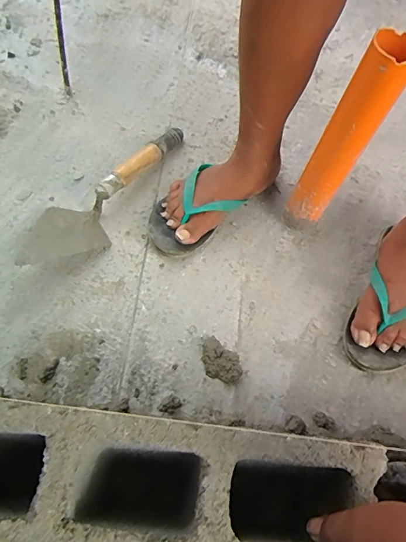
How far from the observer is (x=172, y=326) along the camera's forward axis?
1.942ft

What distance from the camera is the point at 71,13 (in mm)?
939

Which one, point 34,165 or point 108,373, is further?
point 34,165

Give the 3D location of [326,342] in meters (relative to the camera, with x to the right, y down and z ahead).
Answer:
(0.175, 0.102, 0.596)

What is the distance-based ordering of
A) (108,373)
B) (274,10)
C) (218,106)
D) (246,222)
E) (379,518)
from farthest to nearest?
(218,106), (246,222), (108,373), (274,10), (379,518)

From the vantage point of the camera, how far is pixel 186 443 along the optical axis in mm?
310

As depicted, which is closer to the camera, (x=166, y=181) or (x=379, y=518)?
(x=379, y=518)

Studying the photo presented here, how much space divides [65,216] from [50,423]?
408 millimetres

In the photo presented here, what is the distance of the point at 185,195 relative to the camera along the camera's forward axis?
65.6cm

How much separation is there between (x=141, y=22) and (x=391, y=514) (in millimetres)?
1036

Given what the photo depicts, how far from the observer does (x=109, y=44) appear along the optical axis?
89.7 cm

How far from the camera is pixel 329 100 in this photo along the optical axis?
87.2cm

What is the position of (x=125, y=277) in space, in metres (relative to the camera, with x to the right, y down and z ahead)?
(-0.116, 0.009, 0.625)

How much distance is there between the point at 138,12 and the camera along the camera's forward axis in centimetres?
97.7

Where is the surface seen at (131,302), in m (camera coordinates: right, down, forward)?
(-0.102, 0.046, 0.604)

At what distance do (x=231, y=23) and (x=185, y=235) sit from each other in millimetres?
616

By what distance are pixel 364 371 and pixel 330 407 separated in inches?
2.92

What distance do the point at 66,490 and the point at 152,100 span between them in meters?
0.72

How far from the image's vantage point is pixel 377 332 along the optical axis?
22.81 inches

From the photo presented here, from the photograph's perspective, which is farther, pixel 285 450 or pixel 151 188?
pixel 151 188

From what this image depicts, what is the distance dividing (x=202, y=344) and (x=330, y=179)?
0.929ft

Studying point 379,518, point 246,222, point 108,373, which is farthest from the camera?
point 246,222

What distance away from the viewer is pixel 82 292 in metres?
0.61
